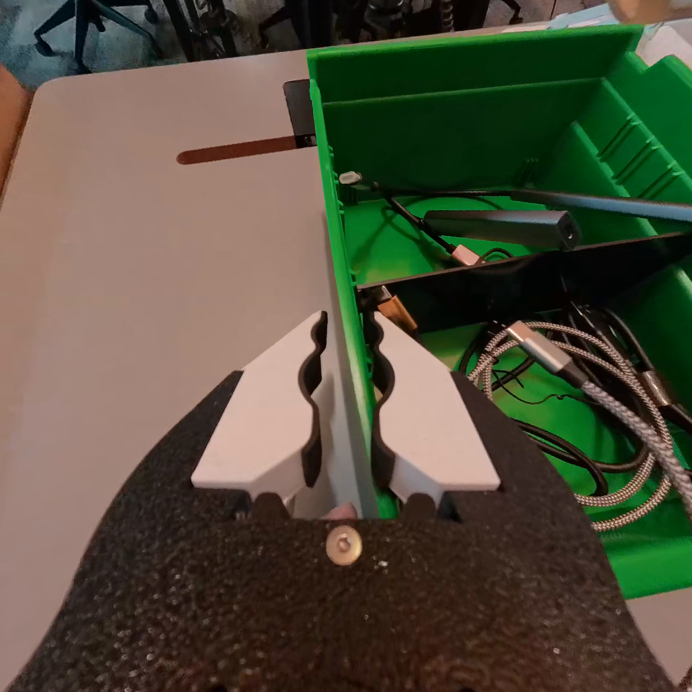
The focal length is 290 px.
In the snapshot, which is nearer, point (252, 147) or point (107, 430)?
point (107, 430)

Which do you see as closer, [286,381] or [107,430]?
[286,381]

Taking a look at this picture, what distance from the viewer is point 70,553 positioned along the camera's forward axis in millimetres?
163

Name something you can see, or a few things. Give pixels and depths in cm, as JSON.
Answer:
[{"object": "grey table", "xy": [149, 262], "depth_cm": 23.8}, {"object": "green bin", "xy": [468, 56], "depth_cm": 18.5}, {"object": "dark slim box", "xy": [498, 226], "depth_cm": 17.3}, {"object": "black divider", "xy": [524, 284], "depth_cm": 17.0}]

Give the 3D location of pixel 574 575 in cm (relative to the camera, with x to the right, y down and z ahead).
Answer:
(3.9, 3.9, 5.0)

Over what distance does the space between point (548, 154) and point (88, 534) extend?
422 millimetres

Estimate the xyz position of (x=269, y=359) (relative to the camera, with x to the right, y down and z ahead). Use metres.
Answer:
(-0.027, 0.005, 0.101)

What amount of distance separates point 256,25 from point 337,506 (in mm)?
2579

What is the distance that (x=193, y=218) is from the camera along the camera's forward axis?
0.257 metres

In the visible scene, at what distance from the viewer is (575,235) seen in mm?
147

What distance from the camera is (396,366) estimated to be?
97 mm

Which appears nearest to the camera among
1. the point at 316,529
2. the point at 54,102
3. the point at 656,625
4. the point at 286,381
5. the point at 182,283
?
the point at 316,529

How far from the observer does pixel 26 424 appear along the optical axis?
0.189 metres

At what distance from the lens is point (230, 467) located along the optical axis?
6.6cm

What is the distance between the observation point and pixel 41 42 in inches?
62.98

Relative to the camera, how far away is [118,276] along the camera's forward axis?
23.3 centimetres

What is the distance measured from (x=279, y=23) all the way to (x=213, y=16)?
32.92 inches

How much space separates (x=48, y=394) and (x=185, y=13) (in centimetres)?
266.2
